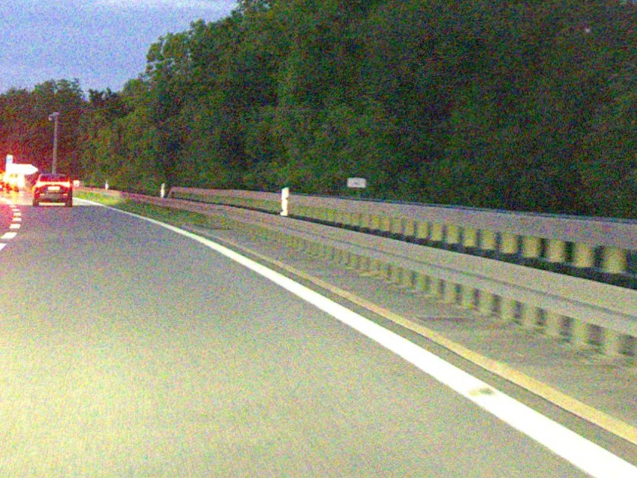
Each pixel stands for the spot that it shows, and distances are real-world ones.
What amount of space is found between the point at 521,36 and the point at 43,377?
5822cm

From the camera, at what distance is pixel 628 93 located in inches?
2938

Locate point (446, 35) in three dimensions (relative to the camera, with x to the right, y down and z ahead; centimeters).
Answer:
(367, -583, 7442)

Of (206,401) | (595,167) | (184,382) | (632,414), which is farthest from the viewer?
(595,167)

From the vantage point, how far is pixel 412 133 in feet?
236

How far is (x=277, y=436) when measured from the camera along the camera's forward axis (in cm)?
1521

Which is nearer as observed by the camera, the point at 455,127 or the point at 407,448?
the point at 407,448

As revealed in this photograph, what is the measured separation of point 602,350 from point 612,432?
577 cm

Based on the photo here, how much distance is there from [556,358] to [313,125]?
196 feet

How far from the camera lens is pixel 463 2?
7479 cm

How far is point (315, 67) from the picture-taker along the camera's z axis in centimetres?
7911

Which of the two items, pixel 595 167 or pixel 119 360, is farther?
pixel 595 167

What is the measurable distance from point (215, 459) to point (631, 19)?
60740 mm

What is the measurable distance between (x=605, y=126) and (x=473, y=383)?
54.9m

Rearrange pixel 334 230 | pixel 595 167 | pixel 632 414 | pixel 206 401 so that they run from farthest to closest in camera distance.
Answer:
pixel 595 167, pixel 334 230, pixel 206 401, pixel 632 414

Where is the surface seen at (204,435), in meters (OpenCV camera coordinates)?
(-0.67, 1.15, 15.16)

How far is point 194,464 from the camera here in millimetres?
13661

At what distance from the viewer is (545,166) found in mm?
72800

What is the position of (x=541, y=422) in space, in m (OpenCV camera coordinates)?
(1.39, 1.13, 16.18)

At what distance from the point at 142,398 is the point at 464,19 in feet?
189

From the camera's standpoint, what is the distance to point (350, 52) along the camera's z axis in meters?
79.3

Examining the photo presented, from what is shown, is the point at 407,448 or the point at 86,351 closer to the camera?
the point at 407,448

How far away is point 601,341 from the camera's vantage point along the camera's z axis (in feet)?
70.4
